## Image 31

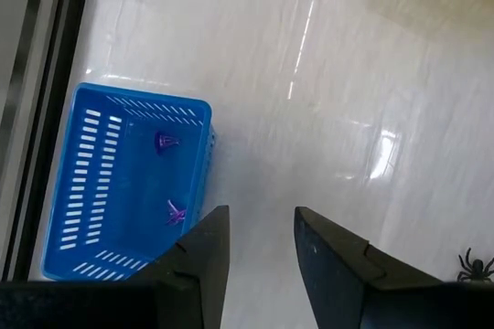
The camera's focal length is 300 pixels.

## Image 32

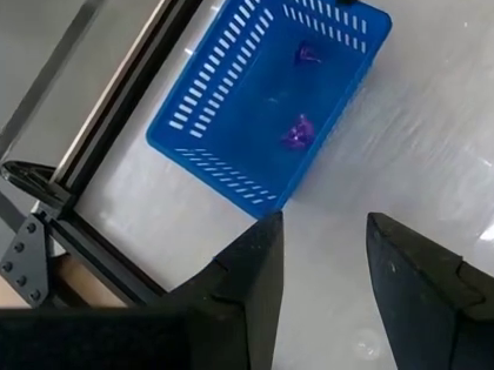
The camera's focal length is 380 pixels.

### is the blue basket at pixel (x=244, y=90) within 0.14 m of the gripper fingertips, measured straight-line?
no

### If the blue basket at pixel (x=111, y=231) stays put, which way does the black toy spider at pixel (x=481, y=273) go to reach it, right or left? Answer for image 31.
left

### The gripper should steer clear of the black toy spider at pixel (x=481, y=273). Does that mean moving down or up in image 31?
up

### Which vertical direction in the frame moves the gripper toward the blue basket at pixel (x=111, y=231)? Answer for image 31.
down

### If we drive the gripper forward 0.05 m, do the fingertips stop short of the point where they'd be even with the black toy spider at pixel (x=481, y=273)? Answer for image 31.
yes

